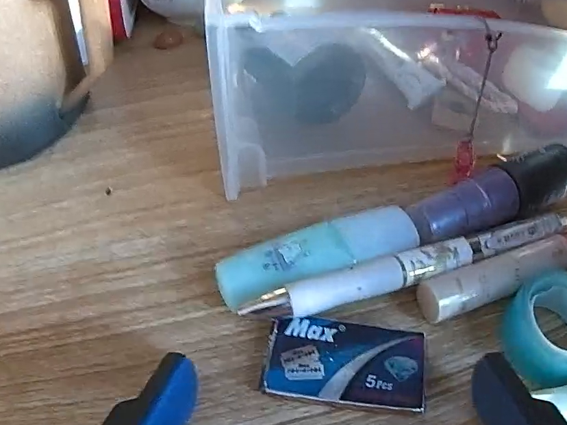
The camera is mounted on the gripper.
### Does the brown mug have to shift right or left so it's in the horizontal middle of the photo?
right

### For a robot that picked up the teal tape roll, which way would it carry it to reach the brown mug, left or right in the frame?
left

### Should the brown mug go down or up in the frame in order to reach the blue Max razor-blade box seen at [320, 360]?
down

### Horizontally in the image, is the blue Max razor-blade box seen at [320, 360] on the left or the right of the teal tape roll?
left

### Using the teal tape roll as the origin, is the blue Max razor-blade box seen at [320, 360] up or down along the image's vertical axis?
down

